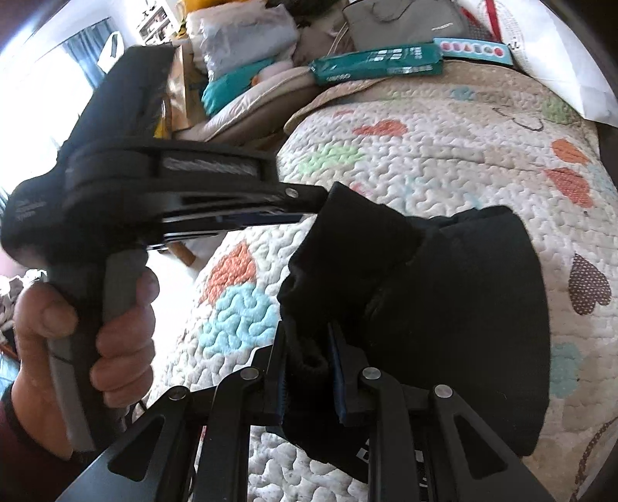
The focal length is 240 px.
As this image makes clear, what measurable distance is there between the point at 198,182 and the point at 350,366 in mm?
85

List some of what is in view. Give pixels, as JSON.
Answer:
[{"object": "window", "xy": [58, 65]}]

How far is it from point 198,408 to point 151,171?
8.0 centimetres

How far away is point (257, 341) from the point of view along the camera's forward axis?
0.205 meters

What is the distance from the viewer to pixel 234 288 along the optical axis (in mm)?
253

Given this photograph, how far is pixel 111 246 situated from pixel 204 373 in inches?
6.66

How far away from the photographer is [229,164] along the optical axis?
0.079 metres

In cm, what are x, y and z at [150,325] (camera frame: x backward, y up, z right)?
(-9.8, -3.0, -7.8)

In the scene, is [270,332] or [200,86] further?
[200,86]

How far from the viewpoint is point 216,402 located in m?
0.061

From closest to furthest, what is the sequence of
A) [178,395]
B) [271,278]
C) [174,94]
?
[178,395], [271,278], [174,94]

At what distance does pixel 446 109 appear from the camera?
314 millimetres

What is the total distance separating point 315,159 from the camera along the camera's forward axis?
339 millimetres

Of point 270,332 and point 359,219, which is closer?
point 359,219

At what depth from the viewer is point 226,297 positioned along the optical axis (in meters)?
0.249

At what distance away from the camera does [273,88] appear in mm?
460

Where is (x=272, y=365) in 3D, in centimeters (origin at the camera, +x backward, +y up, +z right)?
(-8.3, -3.7, -1.2)

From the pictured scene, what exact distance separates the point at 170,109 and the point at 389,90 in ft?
2.399
